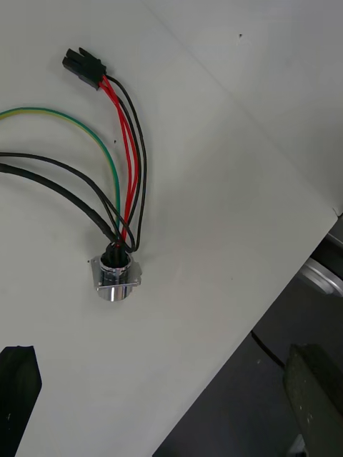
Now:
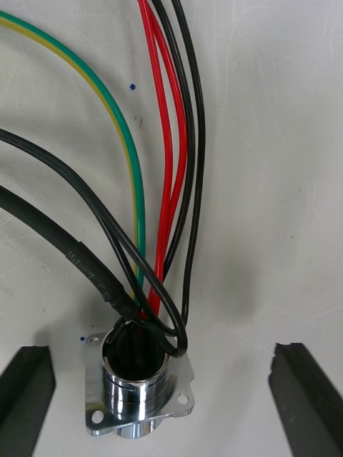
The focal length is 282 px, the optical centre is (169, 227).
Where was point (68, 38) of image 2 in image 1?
[85, 120]
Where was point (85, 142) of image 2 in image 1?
[92, 165]
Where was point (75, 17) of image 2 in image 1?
[89, 112]
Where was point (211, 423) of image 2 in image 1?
[153, 310]
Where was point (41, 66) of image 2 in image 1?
[73, 132]
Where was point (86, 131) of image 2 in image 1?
[93, 160]
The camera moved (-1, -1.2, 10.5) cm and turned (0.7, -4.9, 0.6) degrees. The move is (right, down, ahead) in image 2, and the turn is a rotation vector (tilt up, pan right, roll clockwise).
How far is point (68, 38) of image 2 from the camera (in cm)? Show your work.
Same point in image 1: (85, 120)
Lens distortion: too large to triangulate
Estimated depth: about 7.7 cm
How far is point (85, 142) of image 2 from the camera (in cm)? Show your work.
Same point in image 1: (92, 165)
Lens distortion: small
Corrected for the turn = (92, 165) rotated by (-0.7, 4.9, -0.6) degrees = (117, 170)
Shift in x = 117 - 85 = 32 px
Pixels from centre = 117 - 169 = -52 px
Depth = (focal length * move right - pixels from centre * move ahead) / shift = (282 * (-1) - (-52) * 10.5) / 32 = (-282 - (-546)) / 32 = 264 / 32 = 8.2 cm
